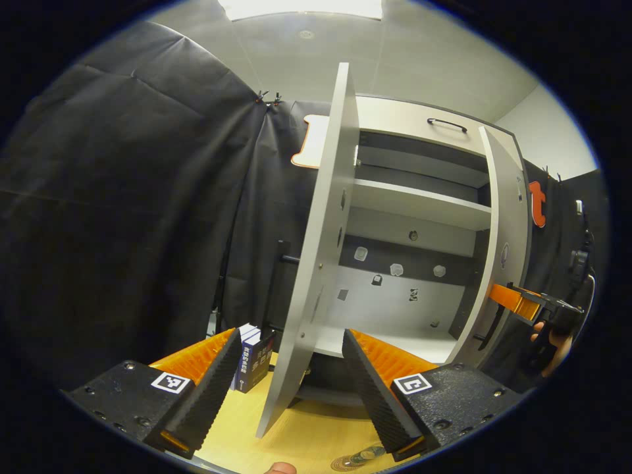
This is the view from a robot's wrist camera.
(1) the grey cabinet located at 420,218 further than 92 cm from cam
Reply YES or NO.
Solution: NO
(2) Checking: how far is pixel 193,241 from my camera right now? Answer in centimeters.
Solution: 57.3 cm
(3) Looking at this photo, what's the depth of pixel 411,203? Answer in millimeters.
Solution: 519 mm
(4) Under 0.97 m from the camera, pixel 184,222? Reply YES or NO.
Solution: YES
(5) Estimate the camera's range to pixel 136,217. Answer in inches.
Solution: 14.3 in
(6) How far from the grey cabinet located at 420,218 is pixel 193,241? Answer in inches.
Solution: 29.1 in
